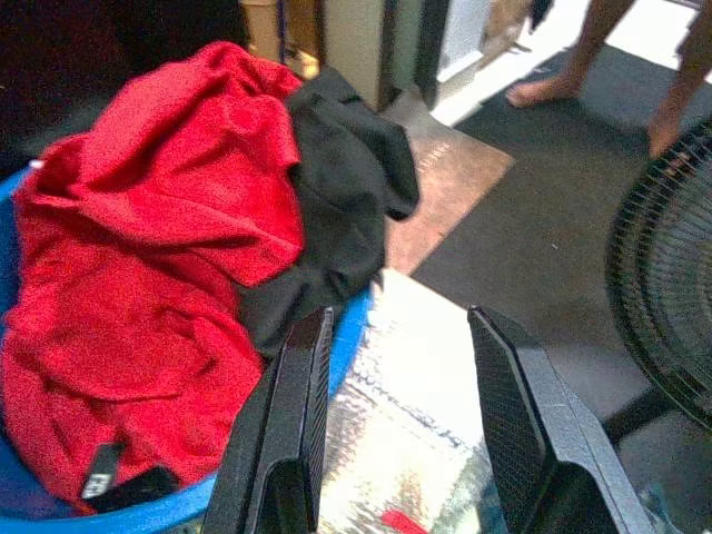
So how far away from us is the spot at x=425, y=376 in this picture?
The camera is 22 inches from the spot at x=425, y=376.
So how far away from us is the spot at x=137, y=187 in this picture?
The camera is 12 inches from the spot at x=137, y=187.
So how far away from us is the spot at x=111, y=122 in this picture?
The camera is 12 inches from the spot at x=111, y=122.
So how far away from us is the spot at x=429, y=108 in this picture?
The camera is 46 inches from the spot at x=429, y=108.
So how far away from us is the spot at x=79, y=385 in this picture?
The camera is 12 inches from the spot at x=79, y=385.
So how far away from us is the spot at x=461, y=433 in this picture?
The camera is 20 inches from the spot at x=461, y=433.
